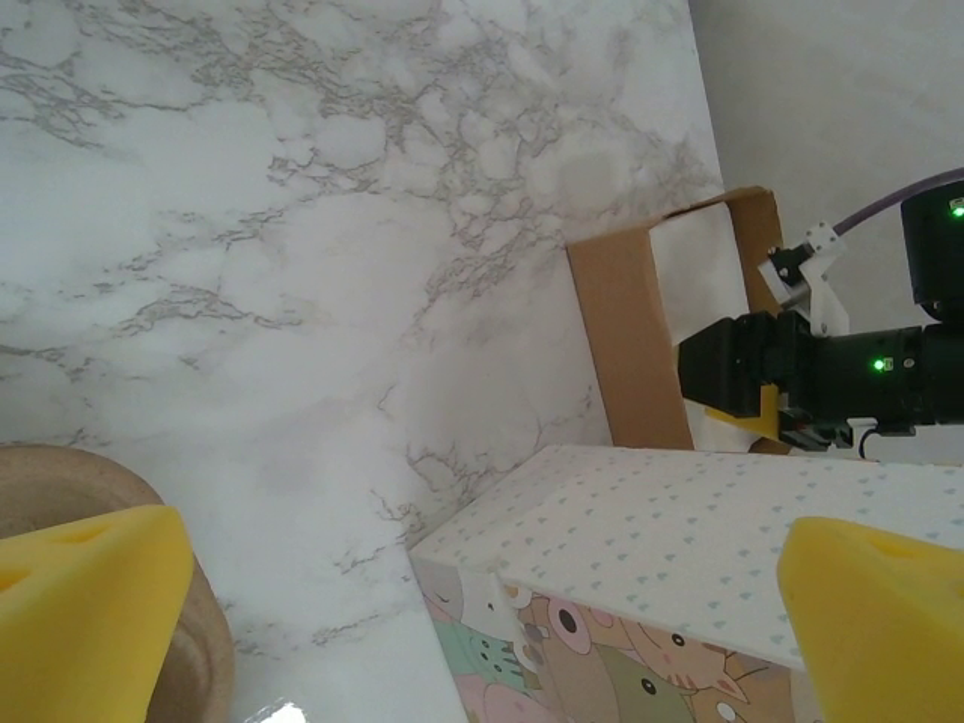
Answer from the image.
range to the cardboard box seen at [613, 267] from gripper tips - 27.4 cm
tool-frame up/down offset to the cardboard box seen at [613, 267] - down by 5.1 cm
